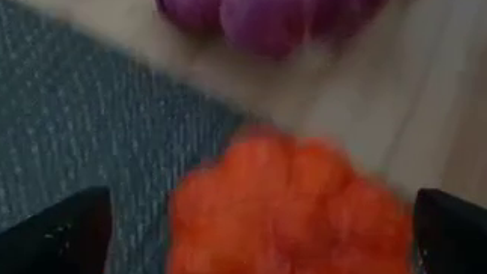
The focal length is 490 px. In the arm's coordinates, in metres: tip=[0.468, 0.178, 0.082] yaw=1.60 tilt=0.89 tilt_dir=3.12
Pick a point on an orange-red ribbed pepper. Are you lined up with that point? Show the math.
Orange-red ribbed pepper: pixel (288, 261)
Where the gripper would land if lowered straight down: (259, 250)
Offset right in the image ~ 0.008 m
Offset up in the image ~ -0.003 m
Image right, in the arm's axes = (cos(yaw), sin(yaw)) = (cos(1.60), sin(1.60)) = (-0.029, 1.000)
Image up, in the arm's axes = (-sin(yaw), cos(yaw)) = (-1.000, -0.029)
Move = offset right * image right + offset up * image up = 0.008 * (-0.029, 1.000) + (-0.003) * (-1.000, -0.029) = (0.003, 0.008) m
New position = tip + move = (0.468, 0.178) + (0.003, 0.008) = (0.471, 0.186) m
Distance to move = sqrt(0.003**2 + 0.008**2) = 0.009 m
Lined up (within 0.02 m)? 0.009 < 0.02, so yes
